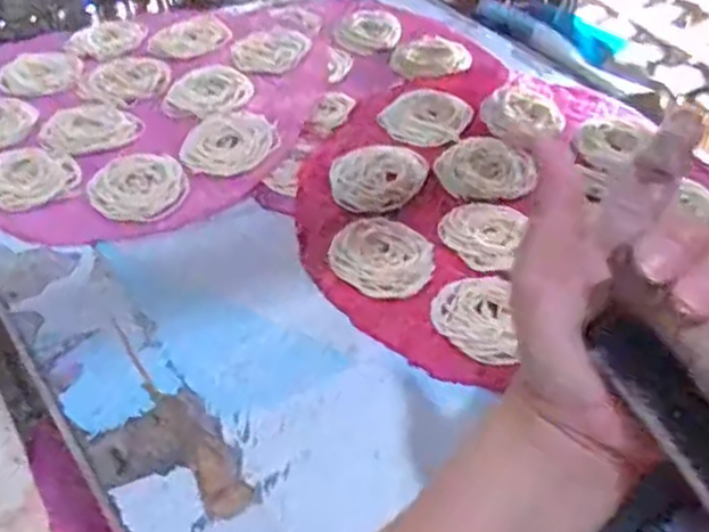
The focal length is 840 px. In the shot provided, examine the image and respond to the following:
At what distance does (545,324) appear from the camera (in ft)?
1.036

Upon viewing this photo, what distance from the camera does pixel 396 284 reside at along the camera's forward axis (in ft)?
1.866

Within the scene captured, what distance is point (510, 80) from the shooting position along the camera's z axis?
752 mm

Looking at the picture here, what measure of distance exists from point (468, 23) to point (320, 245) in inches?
15.06

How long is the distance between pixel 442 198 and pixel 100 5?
0.603 meters

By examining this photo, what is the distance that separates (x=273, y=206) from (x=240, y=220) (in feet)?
0.094

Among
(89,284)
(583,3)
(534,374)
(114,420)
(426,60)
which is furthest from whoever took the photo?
(583,3)

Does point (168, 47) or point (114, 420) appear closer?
point (114, 420)

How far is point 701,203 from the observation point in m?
0.619

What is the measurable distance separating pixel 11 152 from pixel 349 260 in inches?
11.52

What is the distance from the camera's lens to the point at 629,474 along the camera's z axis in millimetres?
316

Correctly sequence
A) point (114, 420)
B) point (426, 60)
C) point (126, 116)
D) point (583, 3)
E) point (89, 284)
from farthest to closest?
point (583, 3)
point (426, 60)
point (126, 116)
point (89, 284)
point (114, 420)

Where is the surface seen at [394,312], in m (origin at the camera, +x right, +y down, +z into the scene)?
(0.026, 0.031, 0.552)

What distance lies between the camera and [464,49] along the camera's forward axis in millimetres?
806

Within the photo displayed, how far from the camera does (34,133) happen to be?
68.4cm

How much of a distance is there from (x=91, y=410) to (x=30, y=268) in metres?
0.142

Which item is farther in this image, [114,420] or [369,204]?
[369,204]

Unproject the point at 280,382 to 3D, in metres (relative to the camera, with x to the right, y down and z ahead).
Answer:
(-0.045, 0.070, 0.506)

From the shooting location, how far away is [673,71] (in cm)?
101.2

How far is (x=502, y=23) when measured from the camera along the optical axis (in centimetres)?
111.5

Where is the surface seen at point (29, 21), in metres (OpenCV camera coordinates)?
(-0.391, -0.294, 1.000)

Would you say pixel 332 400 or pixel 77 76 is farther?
pixel 77 76

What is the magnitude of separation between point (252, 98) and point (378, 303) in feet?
0.855
